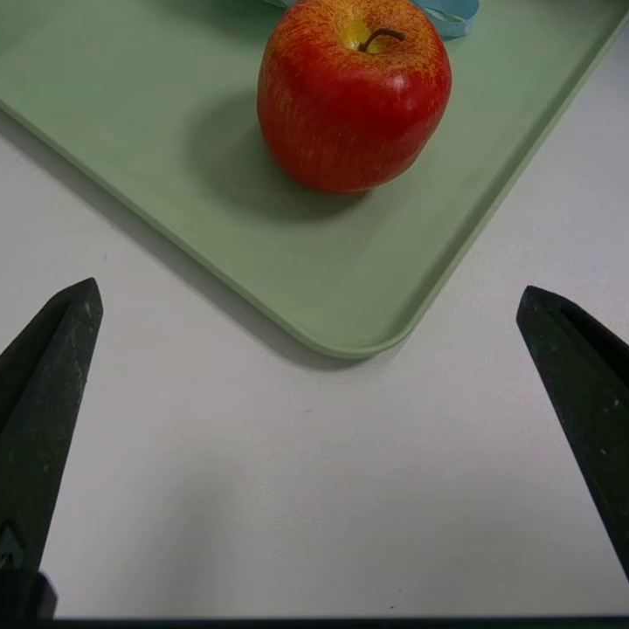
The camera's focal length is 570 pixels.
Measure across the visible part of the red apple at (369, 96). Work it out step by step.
Real span ~ 7.7 cm
Opposite edges: (257, 96), (450, 96)
Span in pixels = 450 - 257 = 193 px
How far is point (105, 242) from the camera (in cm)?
24.0
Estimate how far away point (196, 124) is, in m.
0.268
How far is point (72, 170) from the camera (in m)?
0.251
